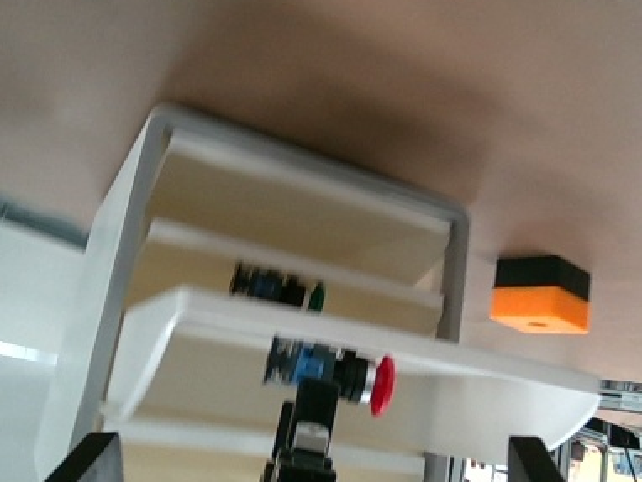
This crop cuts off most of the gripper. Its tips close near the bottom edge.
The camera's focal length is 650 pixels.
- Is the red-capped button within a radius of 50 cm around the gripper fingertips?
= Yep
